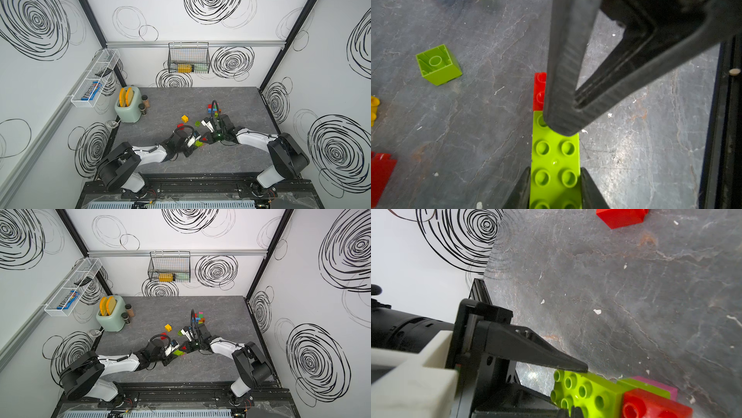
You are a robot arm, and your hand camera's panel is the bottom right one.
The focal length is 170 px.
Distance from the fingertips to the pink brick at pixel (661, 387): 7.7 cm.
